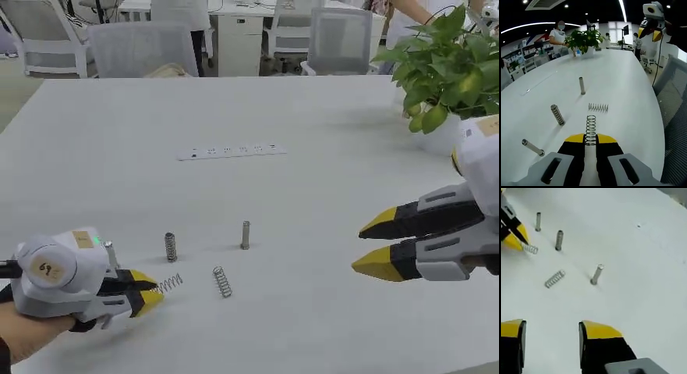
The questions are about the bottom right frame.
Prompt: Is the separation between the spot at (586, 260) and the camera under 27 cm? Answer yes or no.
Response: No.

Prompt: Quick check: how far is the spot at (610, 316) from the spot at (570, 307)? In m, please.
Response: Approx. 0.088 m.

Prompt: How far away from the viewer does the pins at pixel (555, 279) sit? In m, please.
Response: Approx. 0.367 m.

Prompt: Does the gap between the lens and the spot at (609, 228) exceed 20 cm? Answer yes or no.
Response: Yes.

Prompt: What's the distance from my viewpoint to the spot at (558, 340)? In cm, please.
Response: Approx. 29.6 cm.

